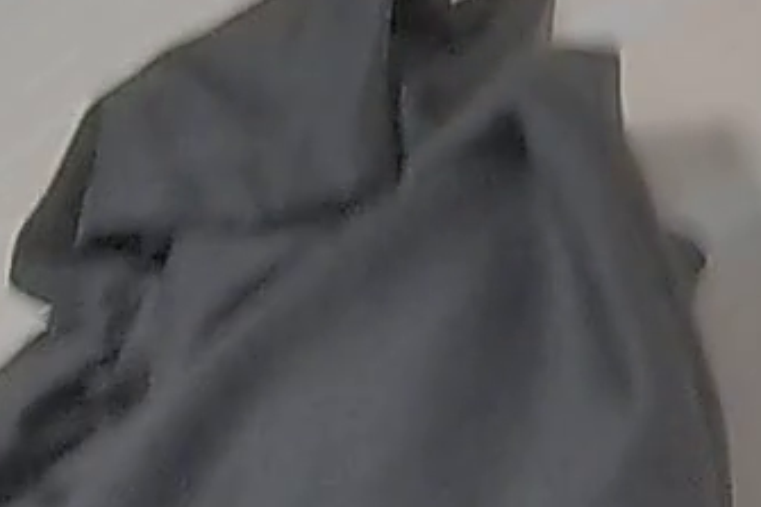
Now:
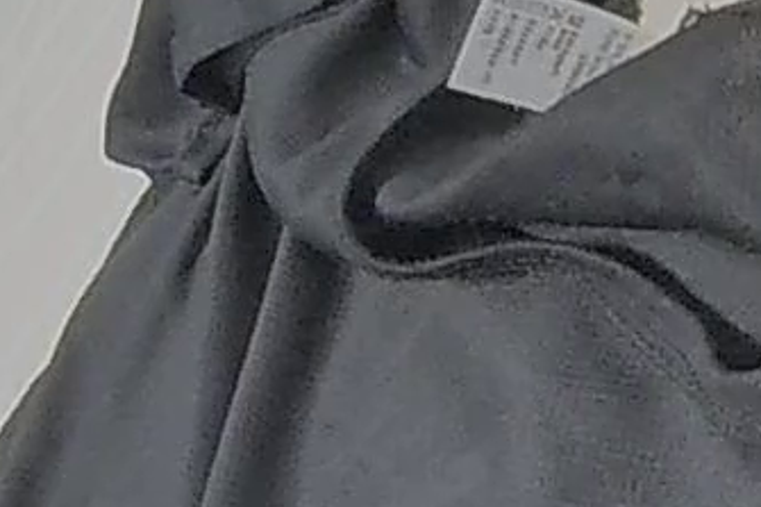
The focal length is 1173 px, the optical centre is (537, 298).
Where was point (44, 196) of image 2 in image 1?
out of view
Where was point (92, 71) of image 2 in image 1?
[16, 180]
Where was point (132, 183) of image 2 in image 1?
[30, 313]
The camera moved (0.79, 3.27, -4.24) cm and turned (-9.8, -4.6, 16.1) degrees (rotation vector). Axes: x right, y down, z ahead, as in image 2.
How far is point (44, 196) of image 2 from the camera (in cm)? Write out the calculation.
In image 1: out of view, so can't triangulate
Estimated depth ≈ 49.6 cm
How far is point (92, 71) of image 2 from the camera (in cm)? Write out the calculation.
In image 1: (16, 180)
Lens distortion: too large to triangulate
Estimated depth ≈ 51.0 cm
